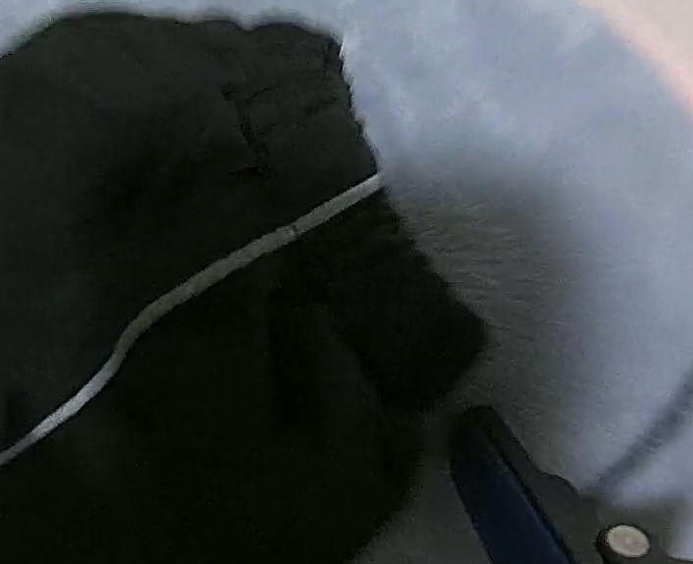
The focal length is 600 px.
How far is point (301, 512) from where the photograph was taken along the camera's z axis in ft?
0.384

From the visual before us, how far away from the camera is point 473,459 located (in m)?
0.110

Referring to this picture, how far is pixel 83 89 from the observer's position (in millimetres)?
117

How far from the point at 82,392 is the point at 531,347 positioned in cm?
9.5

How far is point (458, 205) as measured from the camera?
12.6 centimetres

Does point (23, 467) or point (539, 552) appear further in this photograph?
point (23, 467)

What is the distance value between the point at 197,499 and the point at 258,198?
0.210 feet

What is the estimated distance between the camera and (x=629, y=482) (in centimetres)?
11.4

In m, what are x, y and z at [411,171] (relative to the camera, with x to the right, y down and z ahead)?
(0.015, -0.024, 0.129)

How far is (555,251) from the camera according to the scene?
123mm

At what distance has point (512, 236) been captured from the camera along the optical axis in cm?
12.4

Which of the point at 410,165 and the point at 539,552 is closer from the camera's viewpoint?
the point at 539,552

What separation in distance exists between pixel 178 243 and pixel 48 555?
7.8cm

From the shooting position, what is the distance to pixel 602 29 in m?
0.136

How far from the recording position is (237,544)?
116mm

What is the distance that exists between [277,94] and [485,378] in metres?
0.073

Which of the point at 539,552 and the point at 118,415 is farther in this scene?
the point at 118,415

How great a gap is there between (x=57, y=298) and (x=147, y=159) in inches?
1.42

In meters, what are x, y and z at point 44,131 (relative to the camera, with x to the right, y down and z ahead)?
(-0.066, -0.034, 0.118)

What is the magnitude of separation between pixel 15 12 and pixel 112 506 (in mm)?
136

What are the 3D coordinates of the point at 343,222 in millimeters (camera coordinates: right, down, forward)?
(-1, -12, 122)
